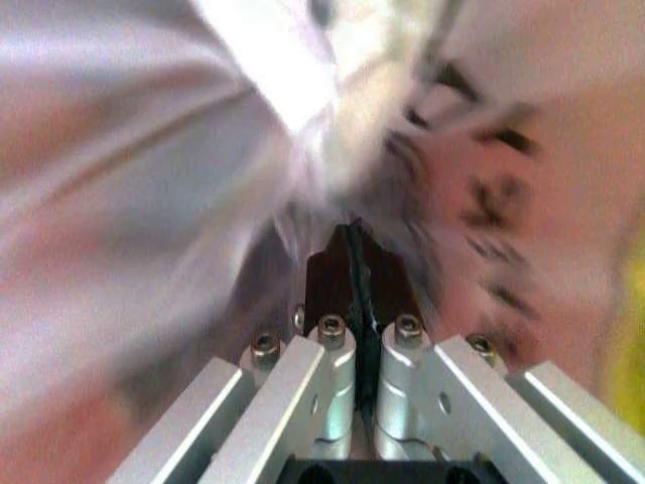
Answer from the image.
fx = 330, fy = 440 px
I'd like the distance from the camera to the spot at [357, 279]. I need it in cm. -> 10.9
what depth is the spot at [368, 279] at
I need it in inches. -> 4.3
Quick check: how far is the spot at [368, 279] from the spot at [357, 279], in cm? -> 0.4
